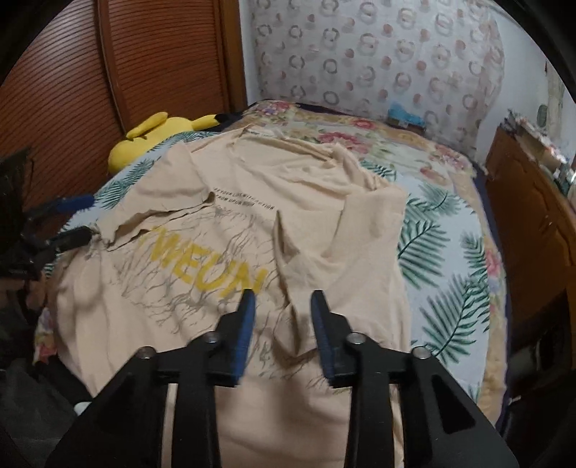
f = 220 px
- Tell which is farther away: the spot at (302, 114) or the spot at (248, 275). Tell me briefly.
- The spot at (302, 114), I'd say.
- Let me know the depth of the spot at (333, 412). In millimeters, please. Tell me briefly.
- Roughly 116 millimetres.
- Work out whether the spot at (300, 211) or the spot at (290, 165) is the more distant one. Tell me briefly.
- The spot at (290, 165) is more distant.
- Okay, the spot at (101, 221) versus the spot at (413, 122): which one's closer to the camera? Tell me briefly.
- The spot at (101, 221) is nearer the lens.
- What is the true 3D distance from the spot at (248, 275) to the spot at (290, 165)? In millimeters, please. Tell me briefly.
- 190 millimetres or so.
- Report the point-to-point distance between the spot at (333, 412) and the spot at (302, 114). In millimeters, please. Tell me briefly.
- The distance is about 1393 millimetres.
- Any idea how far the spot at (413, 122) is from the spot at (300, 211)? In millimeters, please. Tell me briefly.
- Looks like 1789 millimetres.
